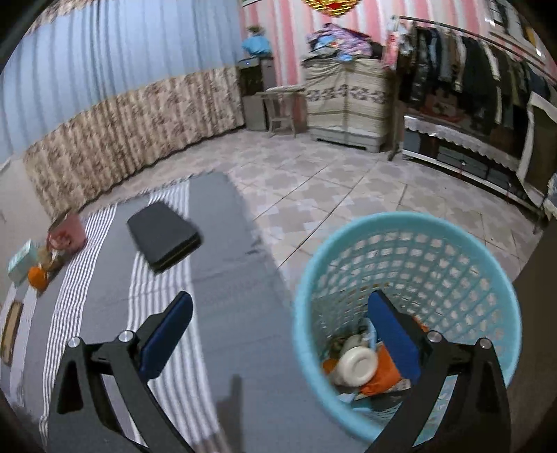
<question>Which is nearest the camera out of pixel (326,382) and pixel (244,159)?</question>
<answer>pixel (326,382)</answer>
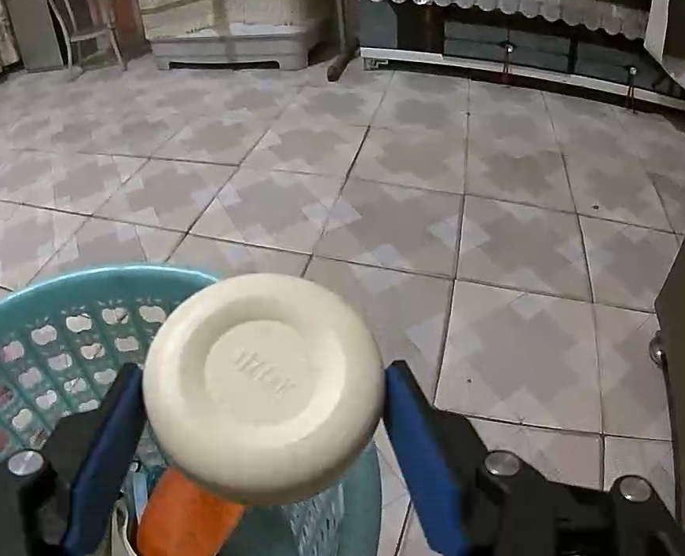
<question>Which is nearest the camera out of pixel (543,422) and pixel (170,120)?</question>
<answer>pixel (543,422)</answer>
